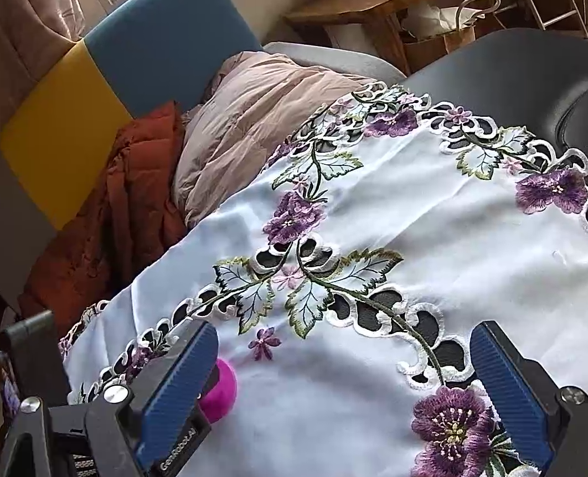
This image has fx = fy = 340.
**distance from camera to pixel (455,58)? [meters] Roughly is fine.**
about 0.37 meters

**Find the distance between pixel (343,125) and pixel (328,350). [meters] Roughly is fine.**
about 0.27 meters

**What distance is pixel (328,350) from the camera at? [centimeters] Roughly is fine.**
about 22 centimeters

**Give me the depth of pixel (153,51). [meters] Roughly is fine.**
about 0.71 meters

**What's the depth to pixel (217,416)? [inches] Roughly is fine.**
about 9 inches

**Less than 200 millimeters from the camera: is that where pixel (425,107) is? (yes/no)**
no

